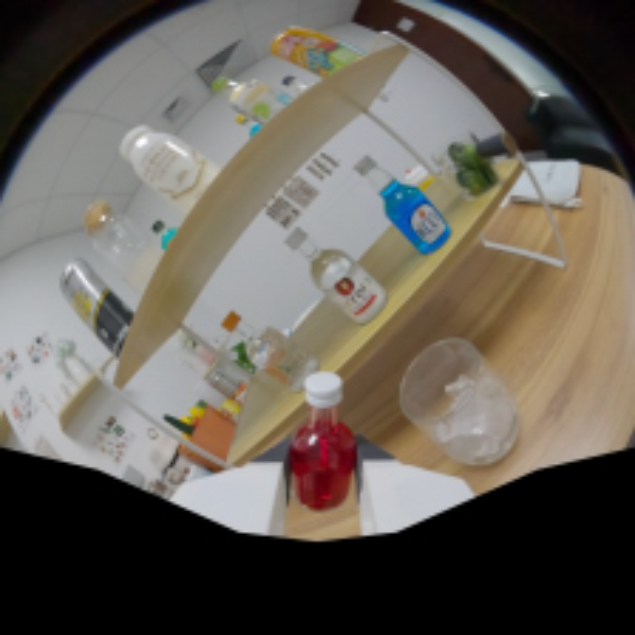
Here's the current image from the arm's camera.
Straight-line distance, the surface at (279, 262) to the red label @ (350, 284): 184.2cm.
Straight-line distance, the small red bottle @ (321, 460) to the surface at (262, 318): 207.4cm.
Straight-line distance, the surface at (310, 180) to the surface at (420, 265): 186.7cm.
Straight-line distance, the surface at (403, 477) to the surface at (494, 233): 47.2cm.
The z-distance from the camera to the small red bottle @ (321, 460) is 9.3cm.
